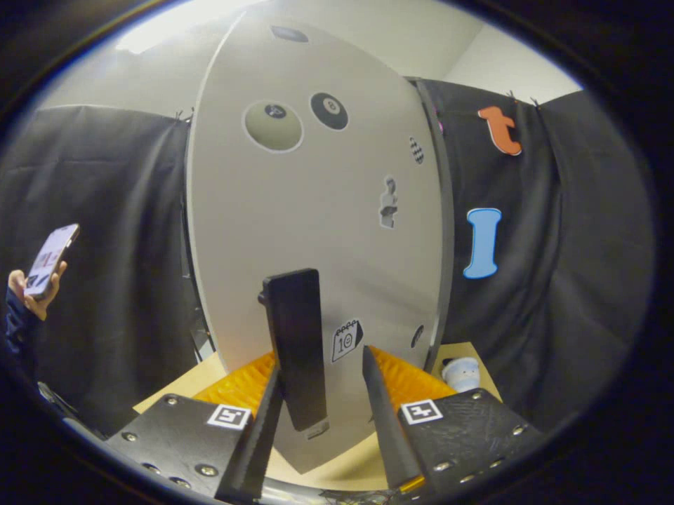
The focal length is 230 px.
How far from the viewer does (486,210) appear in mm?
781

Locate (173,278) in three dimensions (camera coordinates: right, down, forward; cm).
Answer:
(-62.0, 10.5, 70.9)

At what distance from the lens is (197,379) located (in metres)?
0.559

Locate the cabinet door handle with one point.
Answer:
(297,347)

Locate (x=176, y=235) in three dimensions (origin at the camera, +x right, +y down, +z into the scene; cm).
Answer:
(-60.5, -8.2, 71.9)

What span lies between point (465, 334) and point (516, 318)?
290 millimetres

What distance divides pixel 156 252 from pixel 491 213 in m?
1.305

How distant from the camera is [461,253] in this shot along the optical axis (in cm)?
85.2

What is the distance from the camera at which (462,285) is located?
87.8 cm

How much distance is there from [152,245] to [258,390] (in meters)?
0.844

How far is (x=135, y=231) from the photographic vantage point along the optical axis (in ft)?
1.898

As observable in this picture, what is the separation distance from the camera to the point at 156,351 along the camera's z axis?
62.3 centimetres

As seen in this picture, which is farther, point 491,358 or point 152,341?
point 491,358

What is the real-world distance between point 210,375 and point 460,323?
42.09 inches

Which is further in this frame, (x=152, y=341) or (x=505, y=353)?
(x=505, y=353)

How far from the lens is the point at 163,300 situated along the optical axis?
26.47 inches

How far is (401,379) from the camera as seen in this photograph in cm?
9.8
